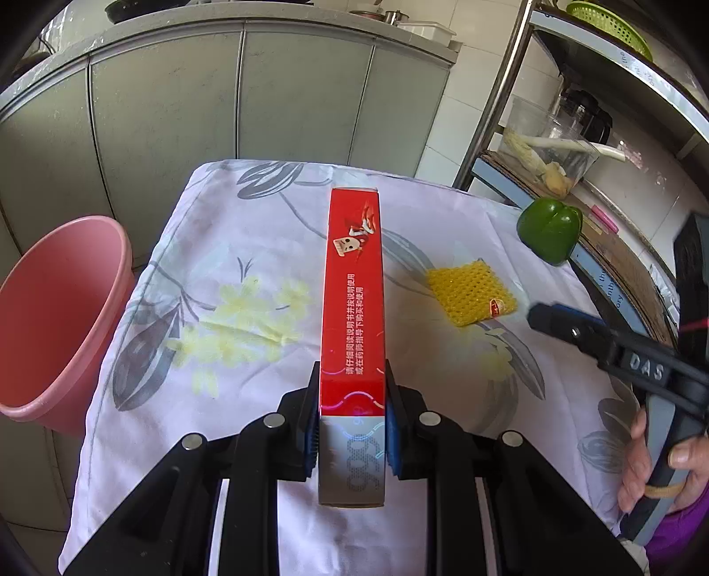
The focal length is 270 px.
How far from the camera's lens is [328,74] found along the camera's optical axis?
580 mm

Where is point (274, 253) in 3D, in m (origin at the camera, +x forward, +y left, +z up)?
(0.211, 0.063, 0.038)

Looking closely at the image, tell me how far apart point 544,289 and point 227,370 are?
0.330m

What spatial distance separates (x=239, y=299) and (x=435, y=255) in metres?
0.180

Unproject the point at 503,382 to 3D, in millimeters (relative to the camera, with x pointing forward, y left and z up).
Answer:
(178, -114, -62)

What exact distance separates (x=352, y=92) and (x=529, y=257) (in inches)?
28.76

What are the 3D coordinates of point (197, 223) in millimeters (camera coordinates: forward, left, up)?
(209, 138, 69)

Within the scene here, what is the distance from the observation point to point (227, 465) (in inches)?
2.54

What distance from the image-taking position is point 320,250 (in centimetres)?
22.4

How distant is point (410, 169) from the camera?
3.523 feet

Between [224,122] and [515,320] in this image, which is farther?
[224,122]

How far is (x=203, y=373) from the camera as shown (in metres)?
0.139

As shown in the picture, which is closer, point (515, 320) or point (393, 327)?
point (393, 327)

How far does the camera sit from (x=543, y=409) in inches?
6.57

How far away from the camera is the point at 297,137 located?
710mm

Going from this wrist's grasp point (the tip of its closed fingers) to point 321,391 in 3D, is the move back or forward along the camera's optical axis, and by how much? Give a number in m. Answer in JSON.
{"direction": "back", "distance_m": 0.040}

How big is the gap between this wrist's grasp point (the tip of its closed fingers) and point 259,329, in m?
0.072

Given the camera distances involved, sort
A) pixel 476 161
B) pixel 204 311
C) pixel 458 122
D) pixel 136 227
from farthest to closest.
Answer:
pixel 458 122
pixel 136 227
pixel 476 161
pixel 204 311

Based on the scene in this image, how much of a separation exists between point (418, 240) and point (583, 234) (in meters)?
0.364

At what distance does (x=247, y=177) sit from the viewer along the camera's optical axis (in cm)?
26.5

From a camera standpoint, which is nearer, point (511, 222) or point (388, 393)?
point (388, 393)

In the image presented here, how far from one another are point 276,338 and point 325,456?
9.6 centimetres

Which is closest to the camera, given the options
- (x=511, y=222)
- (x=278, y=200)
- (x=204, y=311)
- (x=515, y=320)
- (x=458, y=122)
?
(x=204, y=311)

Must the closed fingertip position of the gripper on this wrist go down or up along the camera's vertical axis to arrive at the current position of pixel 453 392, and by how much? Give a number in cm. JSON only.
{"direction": "down", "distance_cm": 2.6}

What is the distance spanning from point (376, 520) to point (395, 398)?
81 millimetres

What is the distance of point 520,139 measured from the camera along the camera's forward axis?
434 millimetres

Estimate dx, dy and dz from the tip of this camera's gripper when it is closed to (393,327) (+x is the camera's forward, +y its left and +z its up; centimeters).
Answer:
(6.0, -2.9, 1.6)
